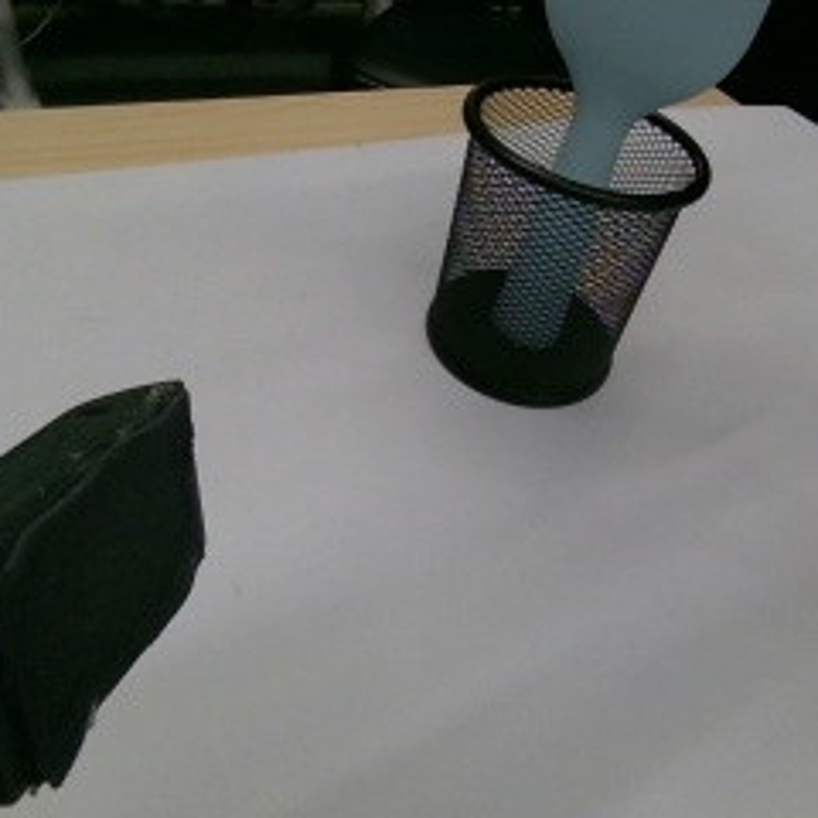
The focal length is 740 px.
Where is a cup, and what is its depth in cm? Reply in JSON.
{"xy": [553, 243], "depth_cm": 24.8}
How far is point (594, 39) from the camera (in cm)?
22.8
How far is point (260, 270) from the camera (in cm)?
31.9
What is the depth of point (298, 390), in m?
0.28
